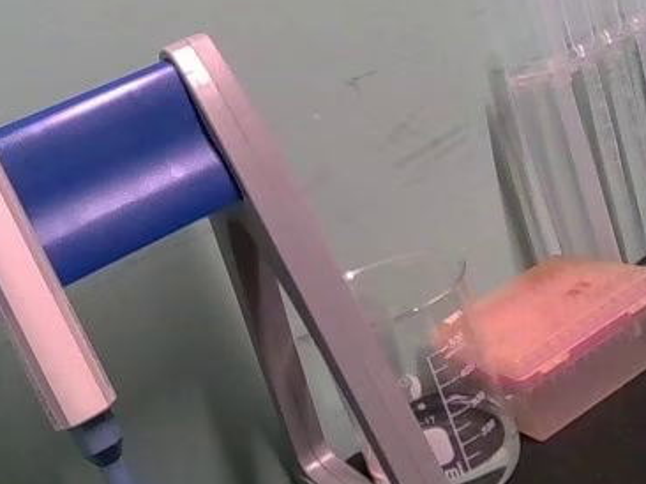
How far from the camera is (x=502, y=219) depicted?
59.1cm

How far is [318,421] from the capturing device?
475 millimetres

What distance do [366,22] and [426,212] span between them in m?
0.152

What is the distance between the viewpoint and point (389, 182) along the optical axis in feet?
1.759

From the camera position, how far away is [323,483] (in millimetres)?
466

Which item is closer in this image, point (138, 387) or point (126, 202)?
point (126, 202)

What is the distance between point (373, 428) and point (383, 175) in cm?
24.5

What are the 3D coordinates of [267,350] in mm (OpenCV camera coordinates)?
(-35, 67, 431)

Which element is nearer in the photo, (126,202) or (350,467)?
(126,202)

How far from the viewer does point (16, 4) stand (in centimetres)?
40.2

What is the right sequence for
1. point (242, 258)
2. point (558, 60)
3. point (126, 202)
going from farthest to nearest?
point (558, 60) > point (242, 258) > point (126, 202)

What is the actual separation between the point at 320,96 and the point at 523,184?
7.90 inches

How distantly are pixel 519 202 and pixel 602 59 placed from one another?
0.137 metres

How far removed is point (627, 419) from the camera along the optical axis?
0.470m

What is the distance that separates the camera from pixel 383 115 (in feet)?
1.732

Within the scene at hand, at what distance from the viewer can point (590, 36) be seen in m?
0.596

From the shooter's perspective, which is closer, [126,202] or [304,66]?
[126,202]

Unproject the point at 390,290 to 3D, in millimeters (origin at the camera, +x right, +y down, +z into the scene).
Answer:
(48, 35, 515)

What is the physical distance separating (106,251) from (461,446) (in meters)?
0.271

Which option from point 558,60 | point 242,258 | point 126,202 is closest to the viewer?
point 126,202

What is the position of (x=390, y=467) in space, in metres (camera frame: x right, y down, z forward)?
(0.032, 0.107, 0.335)

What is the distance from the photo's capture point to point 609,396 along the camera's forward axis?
49.8 cm

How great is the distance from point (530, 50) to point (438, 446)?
0.334 m
